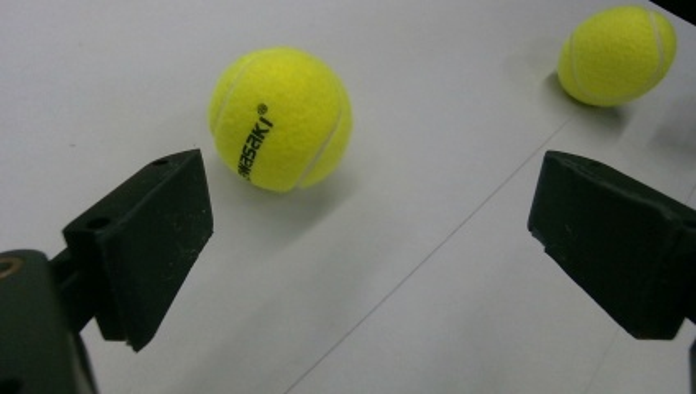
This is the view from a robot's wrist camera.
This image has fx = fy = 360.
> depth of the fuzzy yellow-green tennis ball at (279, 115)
5.5 inches
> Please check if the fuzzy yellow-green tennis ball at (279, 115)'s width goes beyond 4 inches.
No
